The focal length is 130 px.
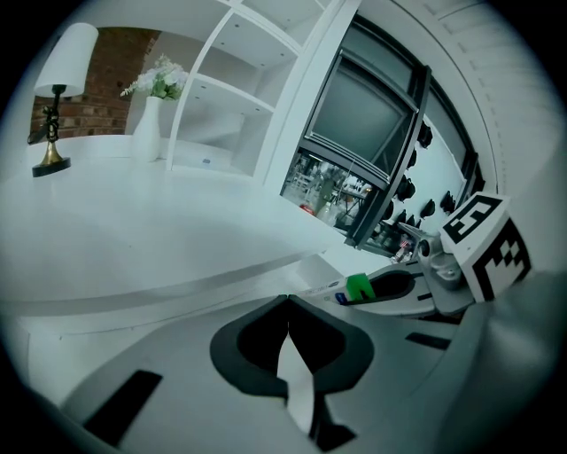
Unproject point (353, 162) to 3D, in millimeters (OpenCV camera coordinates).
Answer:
(519, -501, 895)

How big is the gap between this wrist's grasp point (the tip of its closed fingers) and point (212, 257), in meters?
0.082

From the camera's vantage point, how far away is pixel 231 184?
1.116 feet

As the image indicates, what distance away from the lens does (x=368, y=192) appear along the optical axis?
45.81 inches

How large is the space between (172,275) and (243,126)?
2.072 feet

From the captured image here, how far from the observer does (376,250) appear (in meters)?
1.377

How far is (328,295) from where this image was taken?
0.137m

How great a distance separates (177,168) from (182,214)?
0.232 m

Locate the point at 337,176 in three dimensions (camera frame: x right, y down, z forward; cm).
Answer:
(44.3, -44.5, 104.8)

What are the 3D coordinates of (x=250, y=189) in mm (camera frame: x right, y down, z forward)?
(-98, -110, 361)

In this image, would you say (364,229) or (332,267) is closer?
(332,267)

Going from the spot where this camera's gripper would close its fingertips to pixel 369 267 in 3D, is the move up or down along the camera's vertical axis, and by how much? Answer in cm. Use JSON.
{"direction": "down", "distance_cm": 28.0}

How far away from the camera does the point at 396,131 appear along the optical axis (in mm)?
866

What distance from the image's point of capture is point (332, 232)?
0.941 feet

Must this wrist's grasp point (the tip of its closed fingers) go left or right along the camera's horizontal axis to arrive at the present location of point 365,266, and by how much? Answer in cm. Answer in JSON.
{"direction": "right", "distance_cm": 66.4}

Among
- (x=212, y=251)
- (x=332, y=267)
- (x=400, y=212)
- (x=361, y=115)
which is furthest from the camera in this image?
(x=400, y=212)

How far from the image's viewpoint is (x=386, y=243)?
5.058ft

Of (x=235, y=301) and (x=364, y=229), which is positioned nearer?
(x=235, y=301)

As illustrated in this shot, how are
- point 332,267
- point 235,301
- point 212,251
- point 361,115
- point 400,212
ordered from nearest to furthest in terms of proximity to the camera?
point 212,251
point 235,301
point 332,267
point 361,115
point 400,212

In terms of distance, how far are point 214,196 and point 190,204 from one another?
6.1 centimetres

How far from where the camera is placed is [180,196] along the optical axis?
19.0 centimetres

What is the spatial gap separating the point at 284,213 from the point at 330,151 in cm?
82.8

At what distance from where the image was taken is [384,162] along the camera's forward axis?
1.002 metres

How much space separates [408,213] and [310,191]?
3.882 ft

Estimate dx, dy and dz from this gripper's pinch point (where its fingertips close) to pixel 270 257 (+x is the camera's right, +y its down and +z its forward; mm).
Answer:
(-25, -21, 40)

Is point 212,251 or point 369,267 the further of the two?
point 369,267

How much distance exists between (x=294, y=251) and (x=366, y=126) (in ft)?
4.287
